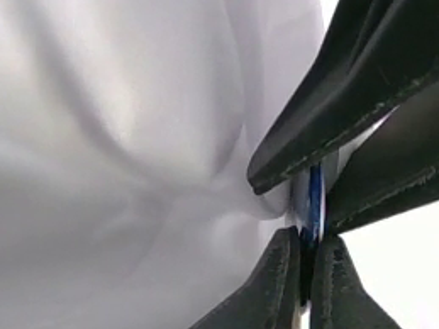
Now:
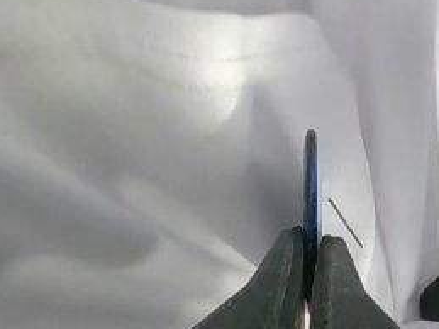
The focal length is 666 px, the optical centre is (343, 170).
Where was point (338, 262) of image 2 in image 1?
on the gripper
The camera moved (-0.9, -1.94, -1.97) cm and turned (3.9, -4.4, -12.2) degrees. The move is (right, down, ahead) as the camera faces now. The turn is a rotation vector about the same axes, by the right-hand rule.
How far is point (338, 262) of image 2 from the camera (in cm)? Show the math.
In image 1: it moves with the camera, so can't triangulate
Depth: about 12.1 cm
